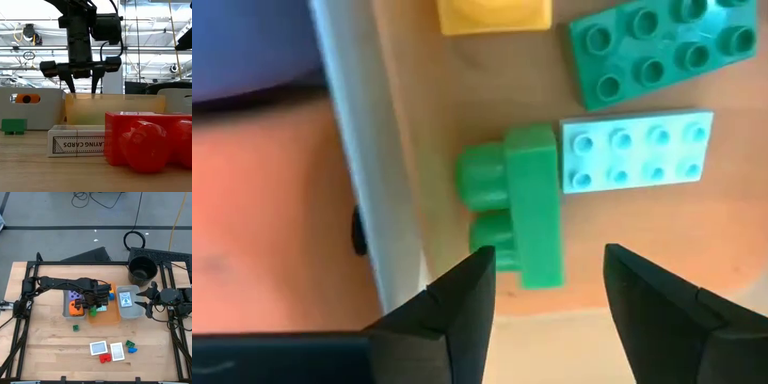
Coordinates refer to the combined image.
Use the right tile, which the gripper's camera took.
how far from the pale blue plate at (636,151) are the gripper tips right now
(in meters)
Approx. 0.065 m
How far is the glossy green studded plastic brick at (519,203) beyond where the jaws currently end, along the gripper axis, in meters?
Approx. 0.028 m
